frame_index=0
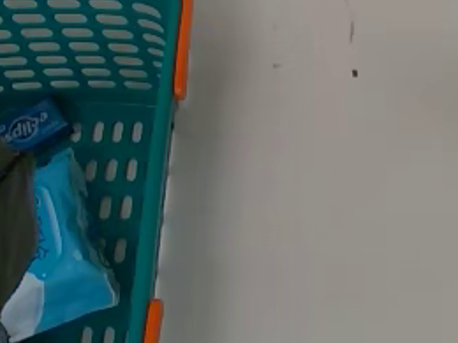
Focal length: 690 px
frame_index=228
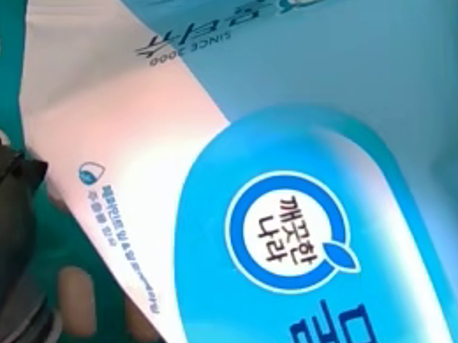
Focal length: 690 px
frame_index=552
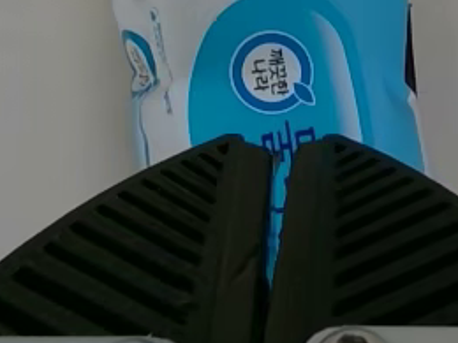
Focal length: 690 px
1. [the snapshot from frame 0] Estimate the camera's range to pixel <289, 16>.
51.0 cm, roughly.
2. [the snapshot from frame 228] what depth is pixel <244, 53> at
The depth is 10.4 cm.
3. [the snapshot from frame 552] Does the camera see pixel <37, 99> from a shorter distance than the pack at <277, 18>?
No
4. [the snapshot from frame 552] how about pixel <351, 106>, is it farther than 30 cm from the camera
No
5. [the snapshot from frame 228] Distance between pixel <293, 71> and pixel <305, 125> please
They're about 0.9 cm apart.
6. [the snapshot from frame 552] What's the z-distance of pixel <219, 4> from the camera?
16.7 cm or so.
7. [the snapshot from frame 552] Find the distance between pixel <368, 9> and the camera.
Pixel <368, 9> sits about 16.2 cm away.
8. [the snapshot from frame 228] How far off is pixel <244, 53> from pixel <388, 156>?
The distance is about 2.7 cm.
